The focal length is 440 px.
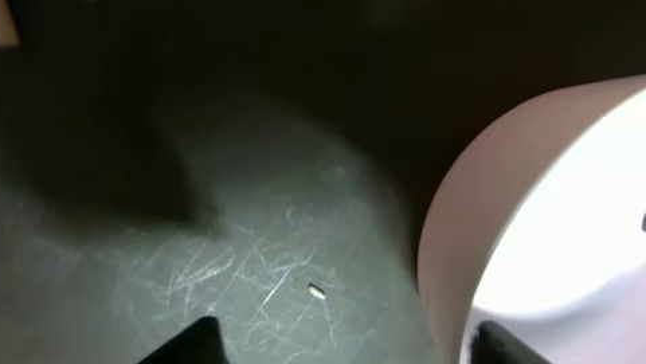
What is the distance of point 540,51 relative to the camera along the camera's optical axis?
125mm

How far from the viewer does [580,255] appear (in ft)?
0.47

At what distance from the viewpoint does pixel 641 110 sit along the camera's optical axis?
0.12 meters

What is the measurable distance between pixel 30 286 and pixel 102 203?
0.094 feet

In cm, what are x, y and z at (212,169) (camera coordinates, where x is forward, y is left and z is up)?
(11.5, 2.8, 0.3)

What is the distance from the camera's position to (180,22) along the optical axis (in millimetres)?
102

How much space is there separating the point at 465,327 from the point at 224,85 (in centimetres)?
7.8

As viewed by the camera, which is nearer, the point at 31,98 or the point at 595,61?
the point at 31,98

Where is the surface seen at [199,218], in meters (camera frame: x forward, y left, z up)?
(0.118, 0.033, -0.010)

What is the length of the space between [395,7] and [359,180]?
0.05m

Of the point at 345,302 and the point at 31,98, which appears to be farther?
the point at 345,302

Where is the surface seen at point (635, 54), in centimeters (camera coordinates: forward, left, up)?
(13.3, -10.0, 4.1)

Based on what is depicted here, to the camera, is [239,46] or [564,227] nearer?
[239,46]

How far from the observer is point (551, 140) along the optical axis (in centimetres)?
9.0

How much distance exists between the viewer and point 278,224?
12.4cm

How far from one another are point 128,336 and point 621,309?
0.522 ft

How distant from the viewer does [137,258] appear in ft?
0.39

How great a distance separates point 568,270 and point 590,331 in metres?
0.02

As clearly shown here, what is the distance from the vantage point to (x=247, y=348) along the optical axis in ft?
0.44

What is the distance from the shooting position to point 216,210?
0.388ft

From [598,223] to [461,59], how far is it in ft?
0.25
